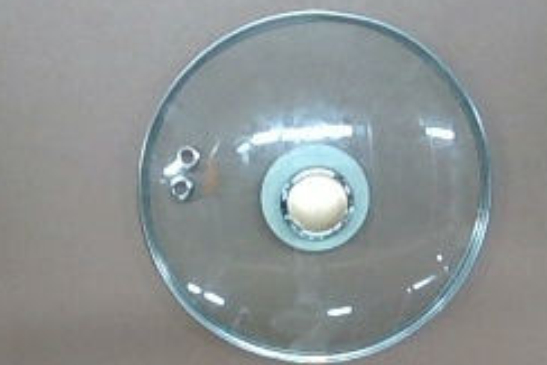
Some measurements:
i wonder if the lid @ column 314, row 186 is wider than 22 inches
no
